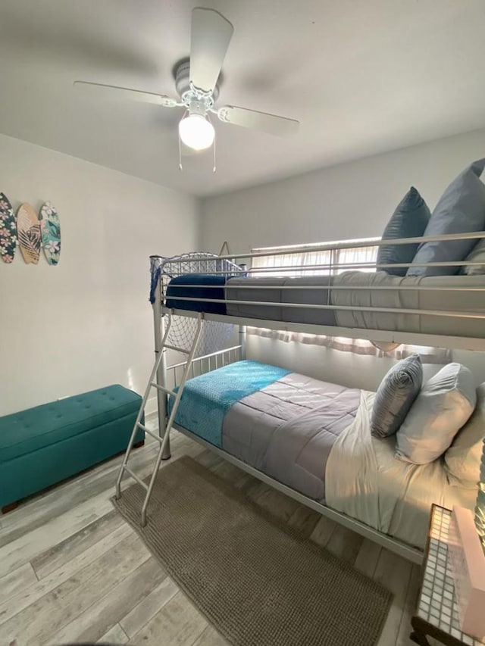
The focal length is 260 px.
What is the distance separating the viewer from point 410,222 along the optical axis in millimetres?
1318

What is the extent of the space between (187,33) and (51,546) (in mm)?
2841

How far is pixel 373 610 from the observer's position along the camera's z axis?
4.26 feet

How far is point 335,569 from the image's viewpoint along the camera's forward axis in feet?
4.88

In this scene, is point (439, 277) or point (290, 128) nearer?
point (439, 277)

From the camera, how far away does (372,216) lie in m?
2.38

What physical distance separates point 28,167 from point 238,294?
2233 mm

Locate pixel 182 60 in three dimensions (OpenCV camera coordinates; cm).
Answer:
(-31, -134, 135)

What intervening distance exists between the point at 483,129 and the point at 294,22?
5.60 ft

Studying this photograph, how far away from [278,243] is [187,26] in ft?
6.52

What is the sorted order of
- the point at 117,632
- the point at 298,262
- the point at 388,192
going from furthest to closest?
the point at 298,262
the point at 388,192
the point at 117,632

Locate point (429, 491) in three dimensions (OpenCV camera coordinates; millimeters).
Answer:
(875, 792, 1233)

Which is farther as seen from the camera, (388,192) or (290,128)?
(388,192)

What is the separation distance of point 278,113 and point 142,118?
36.9 inches

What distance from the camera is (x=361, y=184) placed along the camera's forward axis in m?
2.41

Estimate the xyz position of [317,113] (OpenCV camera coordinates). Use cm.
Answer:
(50, -140, 175)

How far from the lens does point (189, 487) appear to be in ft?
6.73

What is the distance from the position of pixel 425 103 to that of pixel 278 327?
169cm

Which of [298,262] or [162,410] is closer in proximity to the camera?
[162,410]

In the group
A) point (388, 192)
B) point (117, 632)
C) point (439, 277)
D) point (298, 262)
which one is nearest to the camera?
point (439, 277)

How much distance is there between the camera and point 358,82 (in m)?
1.47

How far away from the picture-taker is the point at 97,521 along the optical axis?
1.76m

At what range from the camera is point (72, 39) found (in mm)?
1244
